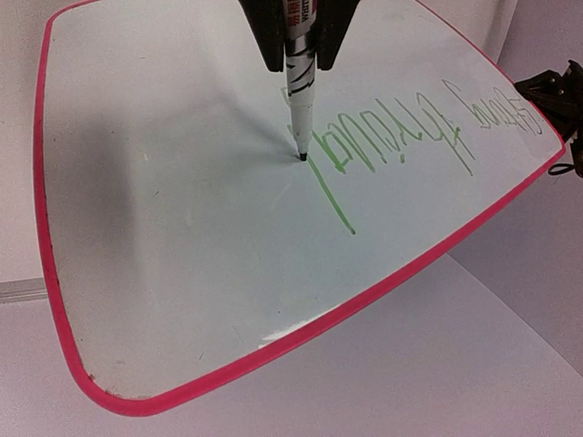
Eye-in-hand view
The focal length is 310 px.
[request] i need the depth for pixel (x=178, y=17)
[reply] 19.0 cm
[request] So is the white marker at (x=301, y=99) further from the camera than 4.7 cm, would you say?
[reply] yes
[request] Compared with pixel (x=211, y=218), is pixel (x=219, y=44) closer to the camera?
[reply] no
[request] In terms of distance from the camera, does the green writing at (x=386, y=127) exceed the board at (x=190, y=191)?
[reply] yes
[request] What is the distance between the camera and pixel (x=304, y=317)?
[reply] 11.2 cm
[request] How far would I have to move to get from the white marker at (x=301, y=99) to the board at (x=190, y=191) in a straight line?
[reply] 6.0 cm
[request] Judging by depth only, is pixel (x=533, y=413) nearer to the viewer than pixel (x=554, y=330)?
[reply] yes
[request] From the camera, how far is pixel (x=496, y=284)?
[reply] 70.8 cm
